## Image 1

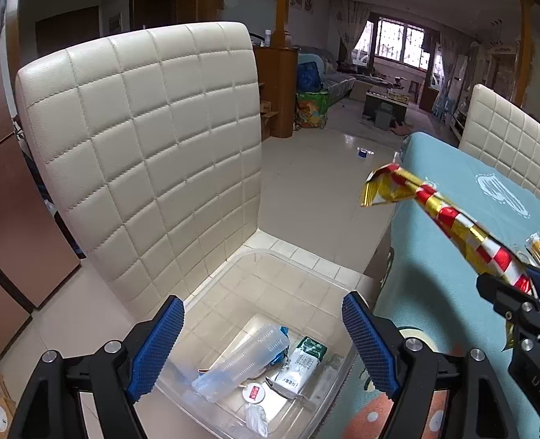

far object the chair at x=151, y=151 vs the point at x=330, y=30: point at x=330, y=30
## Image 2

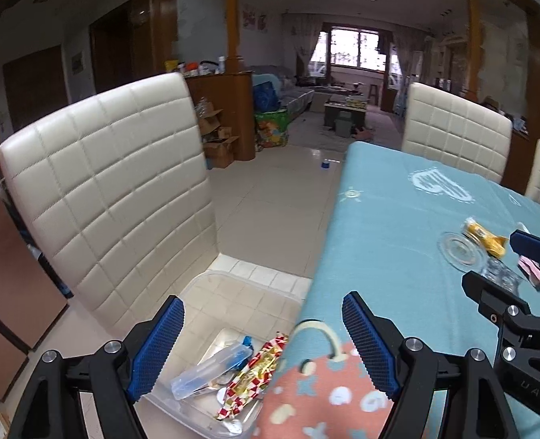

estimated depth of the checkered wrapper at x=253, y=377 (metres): 0.36
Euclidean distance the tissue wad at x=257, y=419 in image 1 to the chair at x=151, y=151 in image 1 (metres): 0.43
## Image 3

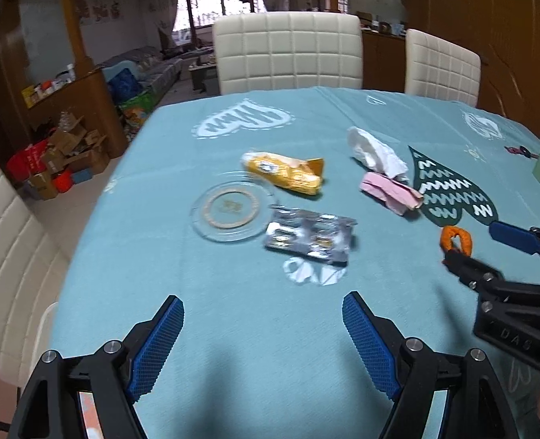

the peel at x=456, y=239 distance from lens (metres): 0.19
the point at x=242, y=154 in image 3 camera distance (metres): 0.31
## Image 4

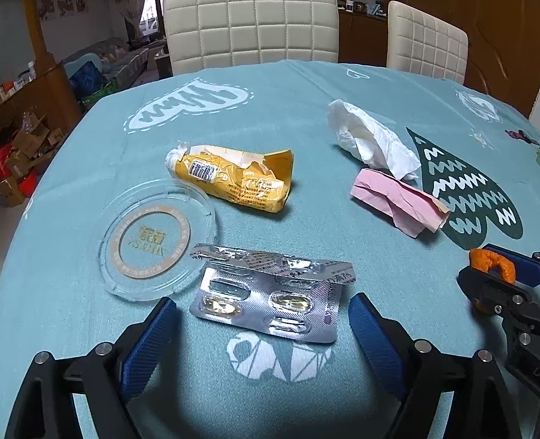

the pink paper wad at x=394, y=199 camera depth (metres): 0.14
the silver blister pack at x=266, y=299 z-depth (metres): 0.12
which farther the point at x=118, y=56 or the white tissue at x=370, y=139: point at x=118, y=56
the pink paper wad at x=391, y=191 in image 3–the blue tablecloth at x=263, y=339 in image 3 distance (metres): 0.18
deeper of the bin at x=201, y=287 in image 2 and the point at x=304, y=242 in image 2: point at x=304, y=242 in image 2
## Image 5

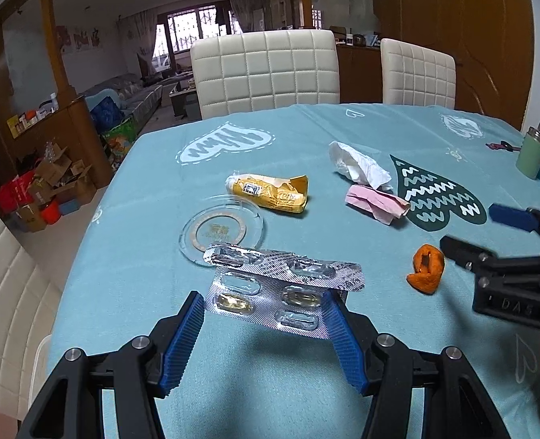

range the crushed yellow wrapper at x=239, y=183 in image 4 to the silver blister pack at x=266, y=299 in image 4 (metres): 0.07
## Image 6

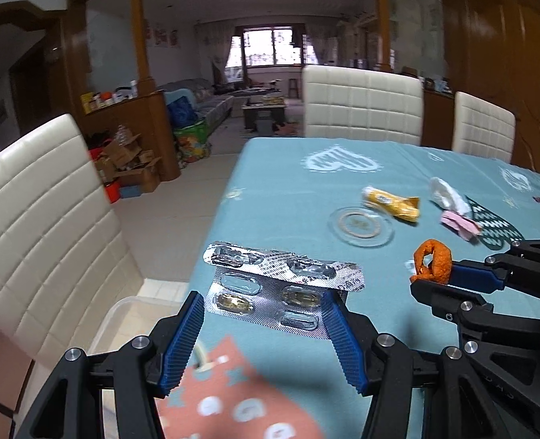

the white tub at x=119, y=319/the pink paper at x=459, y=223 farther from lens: white tub
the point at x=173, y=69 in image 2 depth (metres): 2.01
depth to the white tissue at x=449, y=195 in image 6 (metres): 0.30
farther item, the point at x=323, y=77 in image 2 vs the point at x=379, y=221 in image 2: point at x=323, y=77 in image 2
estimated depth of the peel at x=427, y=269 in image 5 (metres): 0.17
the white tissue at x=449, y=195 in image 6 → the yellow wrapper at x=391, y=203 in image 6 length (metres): 0.11
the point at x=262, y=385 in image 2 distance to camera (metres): 0.36
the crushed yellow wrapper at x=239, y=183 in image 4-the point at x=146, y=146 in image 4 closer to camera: crushed yellow wrapper at x=239, y=183 in image 4
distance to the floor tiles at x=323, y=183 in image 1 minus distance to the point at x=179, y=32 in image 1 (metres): 1.40
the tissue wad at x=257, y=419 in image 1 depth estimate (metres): 0.29
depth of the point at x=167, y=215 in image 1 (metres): 0.36
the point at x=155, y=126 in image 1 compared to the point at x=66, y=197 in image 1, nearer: point at x=66, y=197 in image 1
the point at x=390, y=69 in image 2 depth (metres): 4.29
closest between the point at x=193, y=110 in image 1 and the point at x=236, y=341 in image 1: point at x=193, y=110 in image 1
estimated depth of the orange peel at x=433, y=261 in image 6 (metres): 0.14
